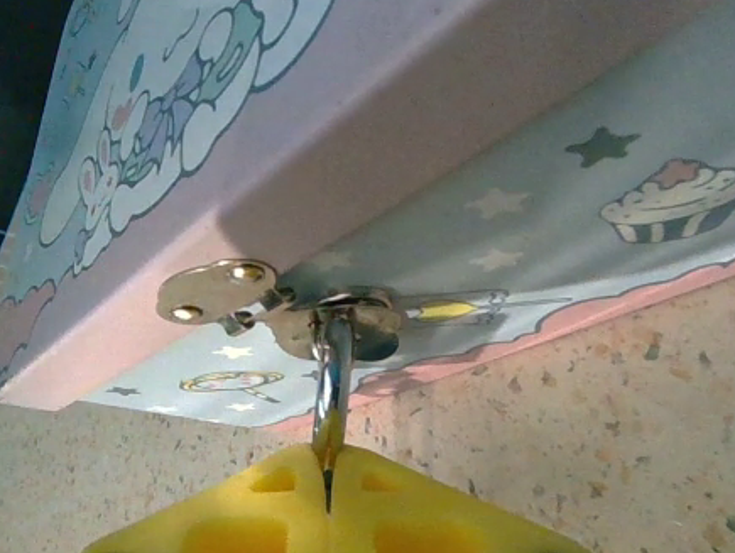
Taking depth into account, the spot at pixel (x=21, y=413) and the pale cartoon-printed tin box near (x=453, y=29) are 41.2 centimeters apart.
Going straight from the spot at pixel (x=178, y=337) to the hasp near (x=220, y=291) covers 2.0 centimeters.
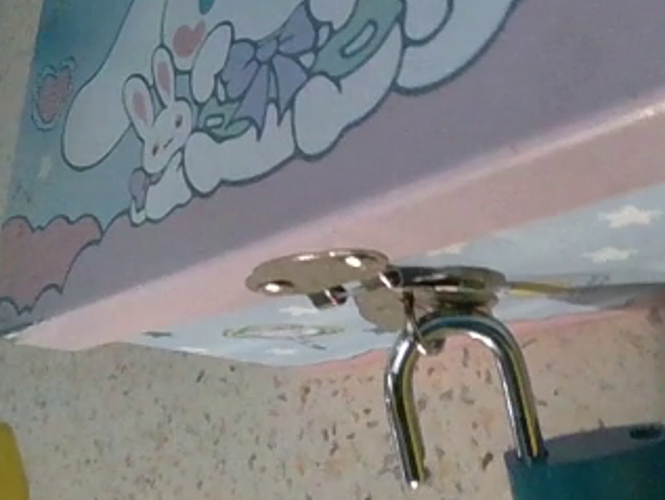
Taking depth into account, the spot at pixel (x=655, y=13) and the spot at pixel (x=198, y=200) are 6.8 centimeters apart.
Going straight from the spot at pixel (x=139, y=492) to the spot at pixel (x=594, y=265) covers 17.9 centimeters.
